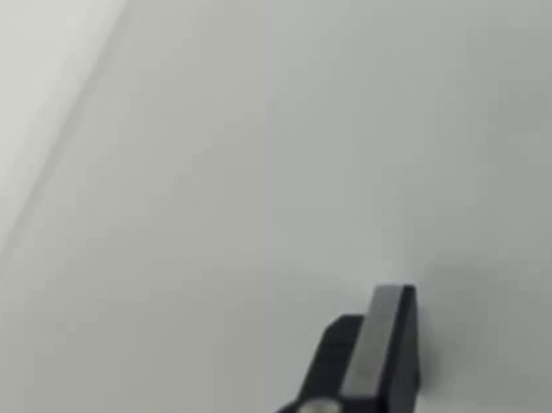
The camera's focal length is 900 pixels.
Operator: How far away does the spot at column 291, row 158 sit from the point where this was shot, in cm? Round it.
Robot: about 19 cm
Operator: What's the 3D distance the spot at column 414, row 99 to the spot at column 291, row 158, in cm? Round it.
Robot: about 3 cm
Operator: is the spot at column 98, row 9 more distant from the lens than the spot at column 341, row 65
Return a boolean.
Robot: true
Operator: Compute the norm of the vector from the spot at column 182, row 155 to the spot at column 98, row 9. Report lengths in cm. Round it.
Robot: about 4 cm
